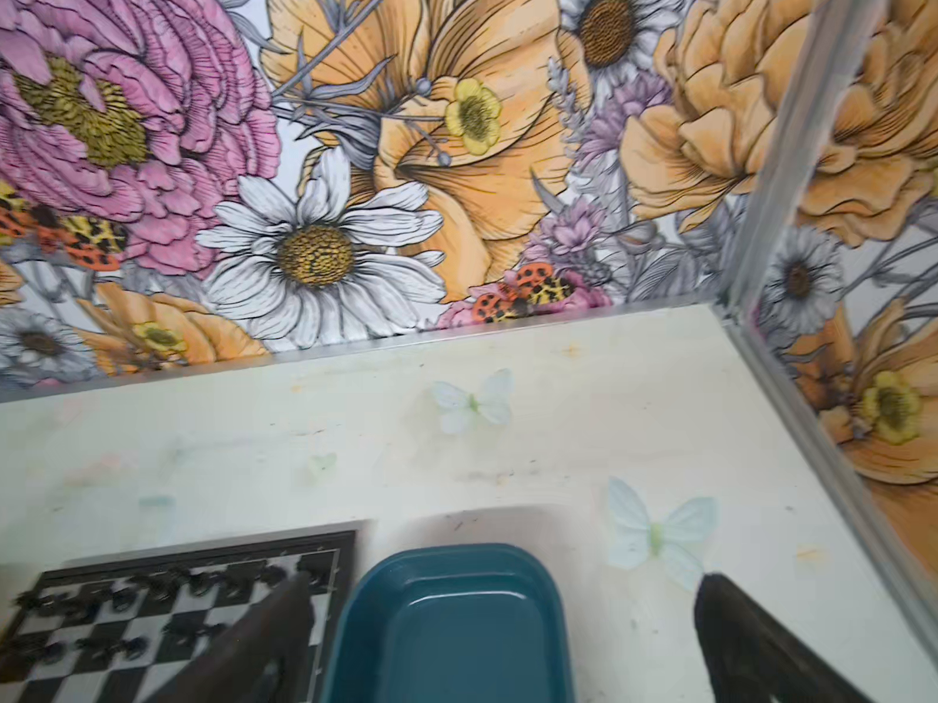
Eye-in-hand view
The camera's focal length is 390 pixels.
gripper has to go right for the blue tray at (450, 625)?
No.
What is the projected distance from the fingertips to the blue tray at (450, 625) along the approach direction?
5.8 in.
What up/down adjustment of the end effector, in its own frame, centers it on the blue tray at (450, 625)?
Down by 9.5 in.
